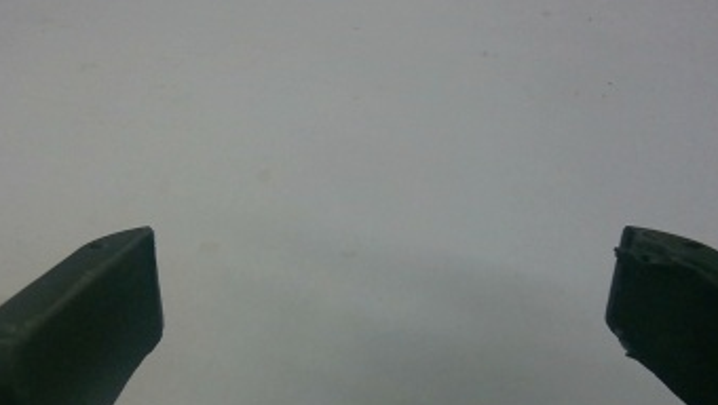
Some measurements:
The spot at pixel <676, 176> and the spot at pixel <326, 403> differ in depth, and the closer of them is the spot at pixel <326, 403>.
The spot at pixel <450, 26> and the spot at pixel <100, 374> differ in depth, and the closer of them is the spot at pixel <100, 374>.
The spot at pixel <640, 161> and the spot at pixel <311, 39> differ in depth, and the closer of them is the spot at pixel <640, 161>.
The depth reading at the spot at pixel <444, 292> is 16.9 cm.
